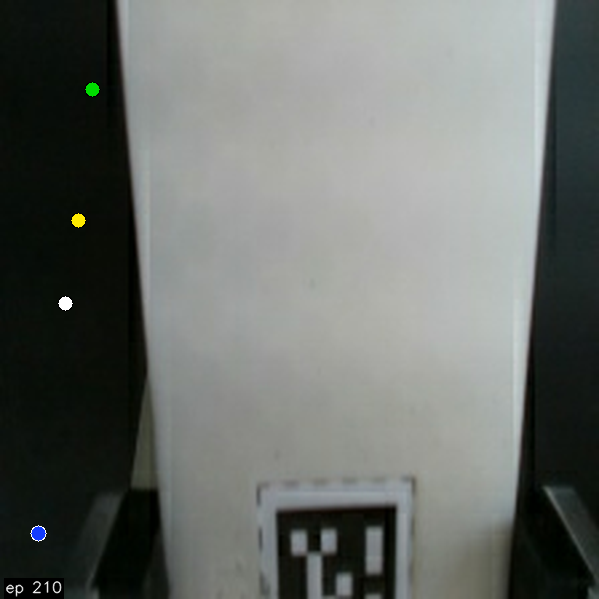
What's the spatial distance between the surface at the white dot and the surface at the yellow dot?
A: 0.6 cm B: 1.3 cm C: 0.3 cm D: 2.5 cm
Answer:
D
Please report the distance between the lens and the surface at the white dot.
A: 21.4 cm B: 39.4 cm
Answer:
A
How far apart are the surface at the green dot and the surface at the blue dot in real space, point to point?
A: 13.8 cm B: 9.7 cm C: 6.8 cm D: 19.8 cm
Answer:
A
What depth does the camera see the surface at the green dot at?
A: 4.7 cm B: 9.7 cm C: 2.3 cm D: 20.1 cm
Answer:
D
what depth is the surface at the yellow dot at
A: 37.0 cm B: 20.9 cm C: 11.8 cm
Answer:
B
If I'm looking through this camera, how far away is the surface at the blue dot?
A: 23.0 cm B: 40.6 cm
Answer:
A
